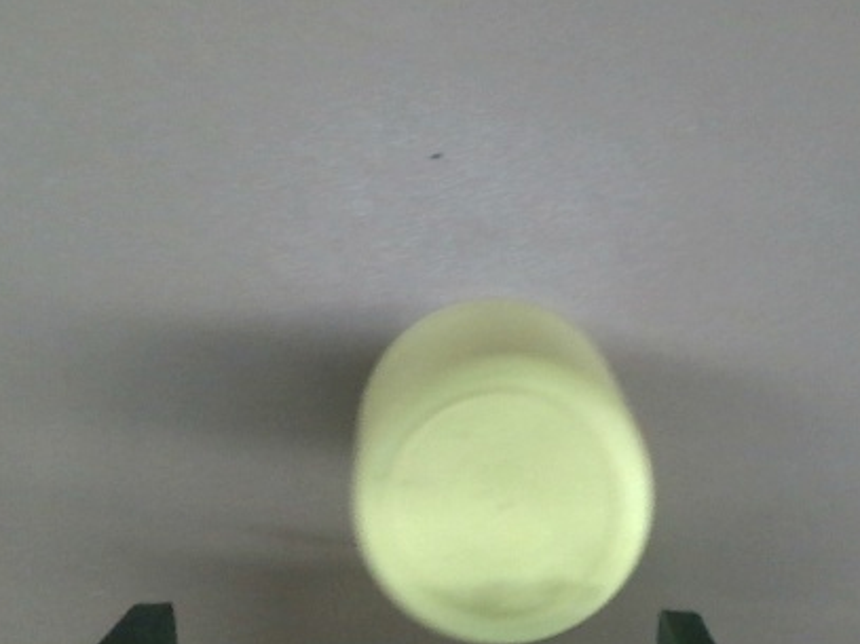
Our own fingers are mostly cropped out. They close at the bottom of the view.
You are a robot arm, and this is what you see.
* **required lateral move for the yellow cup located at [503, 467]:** right
